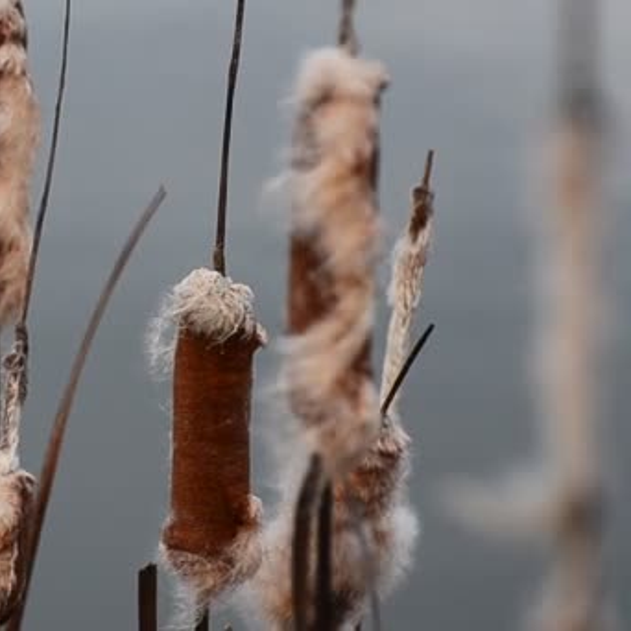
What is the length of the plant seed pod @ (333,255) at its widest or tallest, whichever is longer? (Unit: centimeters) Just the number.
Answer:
13.7
